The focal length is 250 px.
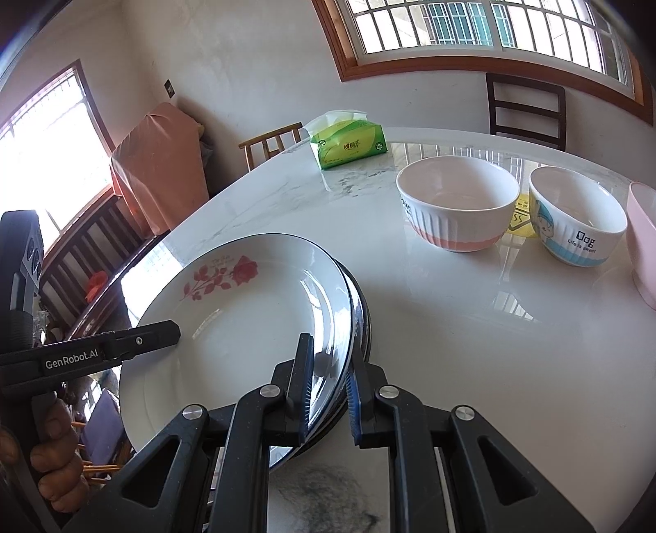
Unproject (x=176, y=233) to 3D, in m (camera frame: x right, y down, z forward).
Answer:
(-0.328, -0.100, 0.472)

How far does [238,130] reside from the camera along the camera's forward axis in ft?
5.216

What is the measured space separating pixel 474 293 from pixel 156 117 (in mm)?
2547

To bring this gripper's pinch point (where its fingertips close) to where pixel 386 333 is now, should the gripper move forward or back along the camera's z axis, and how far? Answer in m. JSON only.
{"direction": "forward", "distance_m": 0.049}

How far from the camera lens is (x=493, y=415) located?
0.111 metres

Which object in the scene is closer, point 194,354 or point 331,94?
point 194,354

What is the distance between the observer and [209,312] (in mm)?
185

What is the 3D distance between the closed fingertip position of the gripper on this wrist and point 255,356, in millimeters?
59

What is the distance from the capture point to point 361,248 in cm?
25.2

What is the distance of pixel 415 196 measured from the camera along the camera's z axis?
8.81 inches

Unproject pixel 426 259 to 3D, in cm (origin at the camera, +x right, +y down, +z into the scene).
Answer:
(8.9, -1.7, 21.6)

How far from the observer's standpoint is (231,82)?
4.125 feet

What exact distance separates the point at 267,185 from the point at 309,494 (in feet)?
1.617

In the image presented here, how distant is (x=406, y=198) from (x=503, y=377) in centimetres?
15.1

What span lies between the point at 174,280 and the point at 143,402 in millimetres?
102

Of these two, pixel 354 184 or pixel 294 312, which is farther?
pixel 354 184

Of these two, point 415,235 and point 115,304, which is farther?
point 115,304

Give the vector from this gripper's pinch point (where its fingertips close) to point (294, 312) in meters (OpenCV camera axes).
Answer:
(-0.023, -0.014, 0.037)

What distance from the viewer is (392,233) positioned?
25.5cm

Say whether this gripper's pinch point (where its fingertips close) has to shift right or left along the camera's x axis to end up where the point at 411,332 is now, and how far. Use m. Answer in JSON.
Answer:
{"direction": "right", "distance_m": 0.059}

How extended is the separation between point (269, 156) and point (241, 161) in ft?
2.252

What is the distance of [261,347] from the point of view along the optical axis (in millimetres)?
161

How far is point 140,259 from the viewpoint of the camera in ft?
5.800

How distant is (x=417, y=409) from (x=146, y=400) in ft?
0.553

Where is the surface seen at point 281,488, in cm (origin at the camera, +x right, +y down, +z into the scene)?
(-2.9, 13.2, 11.6)

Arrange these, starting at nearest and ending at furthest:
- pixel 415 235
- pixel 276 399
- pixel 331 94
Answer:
1. pixel 276 399
2. pixel 415 235
3. pixel 331 94

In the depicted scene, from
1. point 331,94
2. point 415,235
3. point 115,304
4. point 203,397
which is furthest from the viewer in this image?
point 115,304
